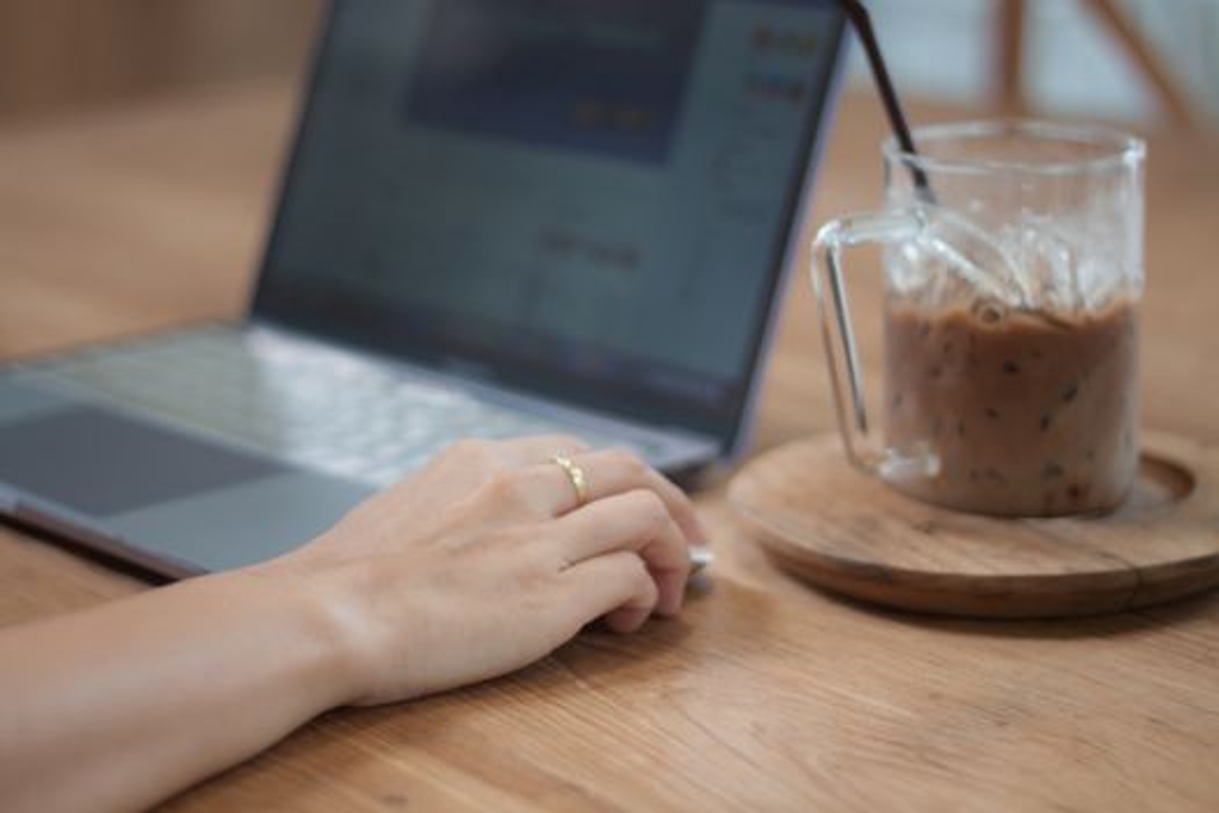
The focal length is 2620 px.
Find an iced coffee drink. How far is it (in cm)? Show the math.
Pixel: (1015, 405)
Opposite edges: (885, 377), (1136, 433)
Apparent size = sqrt((1136 - 885)**2 + (433 - 377)**2) = 257 px
Real size ~ 8.1 cm
Distance = focal length * real size / apparent size = 2620 * 8.1 / 257 = 82.6 cm
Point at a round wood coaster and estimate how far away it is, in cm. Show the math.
Pixel: (981, 547)
Opposite edges: (748, 528), (1217, 547)
Apparent size = sqrt((1217 - 748)**2 + (547 - 528)**2) = 469 px
Real size ~ 14.6 cm
Distance = focal length * real size / apparent size = 2620 * 14.6 / 469 = 81.6 cm
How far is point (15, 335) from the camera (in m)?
1.122
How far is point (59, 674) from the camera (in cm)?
68.7
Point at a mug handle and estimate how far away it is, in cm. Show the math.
Pixel: (846, 344)
Opposite edges: (846, 219), (876, 475)
Apparent size = sqrt((876 - 846)**2 + (475 - 219)**2) = 258 px
Real size ~ 8.3 cm
Distance = focal length * real size / apparent size = 2620 * 8.3 / 258 = 84.3 cm
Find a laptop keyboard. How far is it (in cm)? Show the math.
Pixel: (293, 403)
Opposite edges: (29, 370), (618, 440)
Apparent size = sqrt((618 - 29)**2 + (440 - 370)**2) = 593 px
Real size ~ 22.5 cm
Distance = focal length * real size / apparent size = 2620 * 22.5 / 593 = 99.4 cm
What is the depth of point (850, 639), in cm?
79.6
